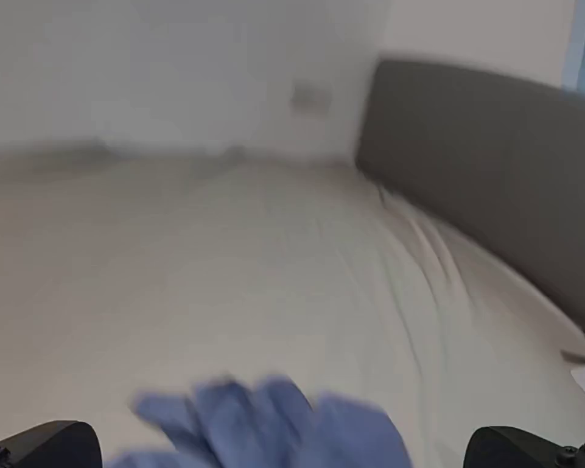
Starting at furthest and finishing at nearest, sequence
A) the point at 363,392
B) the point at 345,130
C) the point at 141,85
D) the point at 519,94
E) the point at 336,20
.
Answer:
the point at 345,130 > the point at 336,20 > the point at 141,85 > the point at 519,94 > the point at 363,392

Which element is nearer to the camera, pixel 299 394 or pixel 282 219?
pixel 299 394

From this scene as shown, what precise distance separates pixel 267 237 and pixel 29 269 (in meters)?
0.478

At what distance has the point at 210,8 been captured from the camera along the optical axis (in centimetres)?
105.0

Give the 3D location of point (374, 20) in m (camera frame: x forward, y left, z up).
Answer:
(1.270, -0.343, 0.907)

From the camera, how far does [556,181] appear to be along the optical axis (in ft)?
2.239

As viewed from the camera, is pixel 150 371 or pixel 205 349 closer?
pixel 150 371

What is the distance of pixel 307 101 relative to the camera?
134.9 cm

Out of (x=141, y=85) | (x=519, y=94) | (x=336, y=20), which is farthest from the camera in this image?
(x=336, y=20)

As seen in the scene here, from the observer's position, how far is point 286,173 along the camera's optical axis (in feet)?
4.024

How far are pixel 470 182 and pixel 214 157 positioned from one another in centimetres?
88.9

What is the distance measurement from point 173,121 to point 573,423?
1400 millimetres

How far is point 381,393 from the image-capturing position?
40.5cm

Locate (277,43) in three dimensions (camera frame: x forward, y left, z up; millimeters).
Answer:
(1197, 55, 726)

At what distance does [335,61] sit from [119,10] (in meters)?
0.849

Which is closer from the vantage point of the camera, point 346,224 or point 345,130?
point 346,224

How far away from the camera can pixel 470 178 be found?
0.939 m

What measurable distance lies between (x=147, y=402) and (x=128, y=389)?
2.9 centimetres

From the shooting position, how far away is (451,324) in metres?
0.569

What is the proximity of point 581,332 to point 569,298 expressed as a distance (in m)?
0.088

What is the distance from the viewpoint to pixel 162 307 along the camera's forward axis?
475 millimetres

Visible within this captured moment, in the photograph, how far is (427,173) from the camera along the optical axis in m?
1.110

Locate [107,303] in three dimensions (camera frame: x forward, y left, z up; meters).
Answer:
(0.453, 0.271, -0.099)
